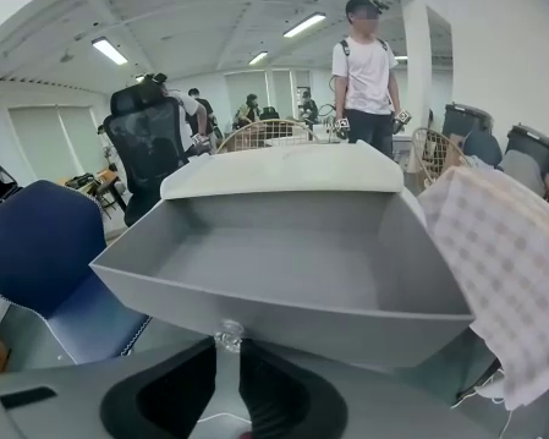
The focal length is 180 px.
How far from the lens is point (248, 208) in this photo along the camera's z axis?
200mm

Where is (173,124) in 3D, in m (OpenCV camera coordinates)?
(-0.634, -0.663, 1.068)

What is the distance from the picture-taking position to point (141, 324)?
0.326 meters

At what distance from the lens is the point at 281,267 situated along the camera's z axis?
162mm

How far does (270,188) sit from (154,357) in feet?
0.471

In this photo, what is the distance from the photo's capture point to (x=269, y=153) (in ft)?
0.839

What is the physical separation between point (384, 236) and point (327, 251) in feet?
0.193

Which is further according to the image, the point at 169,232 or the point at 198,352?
the point at 169,232

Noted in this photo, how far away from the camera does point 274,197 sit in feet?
0.623

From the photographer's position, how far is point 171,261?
0.580 feet

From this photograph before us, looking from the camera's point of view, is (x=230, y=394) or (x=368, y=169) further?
(x=230, y=394)

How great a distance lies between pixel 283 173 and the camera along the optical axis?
17.9cm

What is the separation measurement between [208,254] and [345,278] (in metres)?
0.133

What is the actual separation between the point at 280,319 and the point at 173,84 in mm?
6102

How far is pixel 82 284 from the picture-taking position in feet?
1.339

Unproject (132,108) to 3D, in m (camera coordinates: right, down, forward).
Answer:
(-0.864, -0.780, 0.921)

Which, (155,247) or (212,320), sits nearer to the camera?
(212,320)

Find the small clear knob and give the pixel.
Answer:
(230,334)
